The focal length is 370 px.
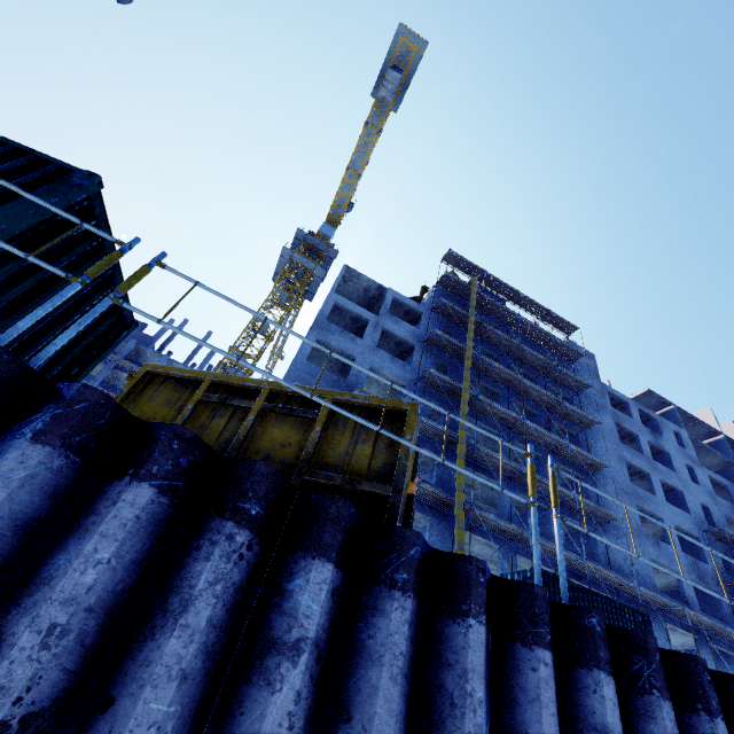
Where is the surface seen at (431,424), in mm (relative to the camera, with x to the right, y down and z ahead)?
(3937, 3519, 22297)

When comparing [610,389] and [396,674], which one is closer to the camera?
[396,674]

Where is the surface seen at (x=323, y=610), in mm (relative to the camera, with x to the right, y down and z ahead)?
(-219, 1241, 1869)

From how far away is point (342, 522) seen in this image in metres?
2.13

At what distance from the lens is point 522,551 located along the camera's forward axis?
21.9m

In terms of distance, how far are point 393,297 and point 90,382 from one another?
111 ft

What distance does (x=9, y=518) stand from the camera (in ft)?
5.18

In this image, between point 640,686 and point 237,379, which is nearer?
point 640,686

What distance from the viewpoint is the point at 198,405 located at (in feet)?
14.3

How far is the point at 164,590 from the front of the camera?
1.71 metres

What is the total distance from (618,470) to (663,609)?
32.4 feet

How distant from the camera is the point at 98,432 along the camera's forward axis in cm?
192

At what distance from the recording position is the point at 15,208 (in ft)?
11.3

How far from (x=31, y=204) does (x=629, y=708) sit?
632 centimetres

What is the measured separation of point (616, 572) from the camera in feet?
79.2

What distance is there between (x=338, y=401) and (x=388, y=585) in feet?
7.76

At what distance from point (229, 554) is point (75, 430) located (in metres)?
0.99

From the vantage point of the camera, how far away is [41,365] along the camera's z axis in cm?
440

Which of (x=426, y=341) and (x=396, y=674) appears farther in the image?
(x=426, y=341)

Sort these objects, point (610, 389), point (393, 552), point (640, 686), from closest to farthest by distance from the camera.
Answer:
point (393, 552)
point (640, 686)
point (610, 389)

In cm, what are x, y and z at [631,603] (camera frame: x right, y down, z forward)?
(1676, 1501, 2327)

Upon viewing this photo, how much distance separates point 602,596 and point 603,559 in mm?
10240

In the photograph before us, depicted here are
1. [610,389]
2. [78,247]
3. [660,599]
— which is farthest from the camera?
[610,389]
